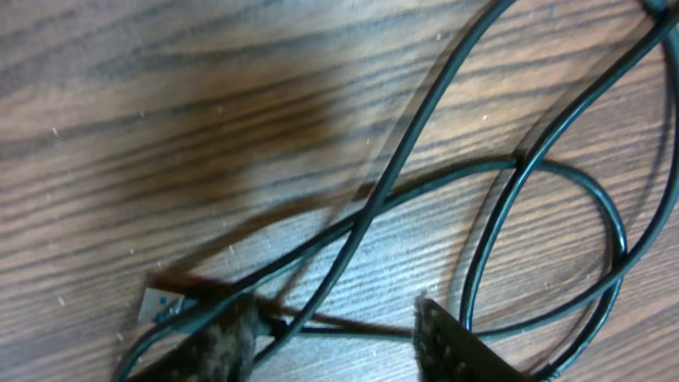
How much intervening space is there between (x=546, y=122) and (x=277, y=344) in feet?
0.424

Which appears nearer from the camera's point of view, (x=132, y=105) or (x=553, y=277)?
(x=132, y=105)

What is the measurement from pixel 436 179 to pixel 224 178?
0.071 m

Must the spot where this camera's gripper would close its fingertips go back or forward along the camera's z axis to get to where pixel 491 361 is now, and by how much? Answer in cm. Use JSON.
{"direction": "back", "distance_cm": 3.4}

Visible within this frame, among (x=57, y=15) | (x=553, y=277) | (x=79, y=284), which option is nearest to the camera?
(x=57, y=15)

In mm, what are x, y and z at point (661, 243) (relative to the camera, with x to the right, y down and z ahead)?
(142, 23, 151)

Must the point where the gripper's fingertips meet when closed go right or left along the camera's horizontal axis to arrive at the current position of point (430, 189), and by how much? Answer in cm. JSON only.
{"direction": "right", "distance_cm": 3.2}

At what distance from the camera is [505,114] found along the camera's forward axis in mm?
117

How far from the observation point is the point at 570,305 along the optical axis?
6.05 inches

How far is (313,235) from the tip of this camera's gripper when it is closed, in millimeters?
33

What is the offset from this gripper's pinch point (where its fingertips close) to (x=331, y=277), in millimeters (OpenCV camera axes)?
(-2, -2, 31)

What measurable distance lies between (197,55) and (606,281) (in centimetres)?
18.3

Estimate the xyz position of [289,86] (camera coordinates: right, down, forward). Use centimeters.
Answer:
(-1.5, -3.1, 10.2)

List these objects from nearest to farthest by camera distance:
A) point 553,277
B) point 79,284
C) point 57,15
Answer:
1. point 57,15
2. point 79,284
3. point 553,277

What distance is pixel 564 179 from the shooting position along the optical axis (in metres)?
0.131

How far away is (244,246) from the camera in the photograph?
119mm

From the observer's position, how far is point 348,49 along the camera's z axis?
0.333 feet

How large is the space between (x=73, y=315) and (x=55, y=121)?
6.7 cm

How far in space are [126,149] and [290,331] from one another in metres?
0.086

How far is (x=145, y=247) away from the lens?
11.3 cm

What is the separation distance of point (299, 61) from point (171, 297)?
92 millimetres

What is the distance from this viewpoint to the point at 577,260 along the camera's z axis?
0.147 m

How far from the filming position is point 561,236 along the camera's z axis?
0.141 m

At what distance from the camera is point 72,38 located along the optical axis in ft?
0.293

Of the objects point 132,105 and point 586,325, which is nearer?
point 132,105

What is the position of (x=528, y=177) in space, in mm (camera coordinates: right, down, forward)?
(70, -5, 128)
